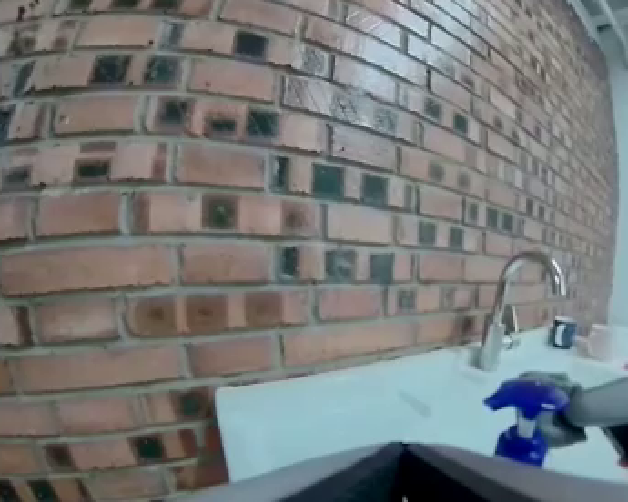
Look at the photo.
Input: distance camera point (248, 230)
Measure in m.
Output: 0.373 m.
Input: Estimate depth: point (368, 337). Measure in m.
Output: 0.431 m.
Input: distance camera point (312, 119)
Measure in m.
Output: 0.401 m.
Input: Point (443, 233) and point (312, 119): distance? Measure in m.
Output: 0.302 m.
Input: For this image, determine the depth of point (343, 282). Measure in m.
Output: 0.417 m.
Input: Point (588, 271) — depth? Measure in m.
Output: 0.773 m.
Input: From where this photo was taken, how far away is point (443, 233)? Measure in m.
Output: 0.484 m.
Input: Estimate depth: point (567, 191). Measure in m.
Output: 0.679 m.
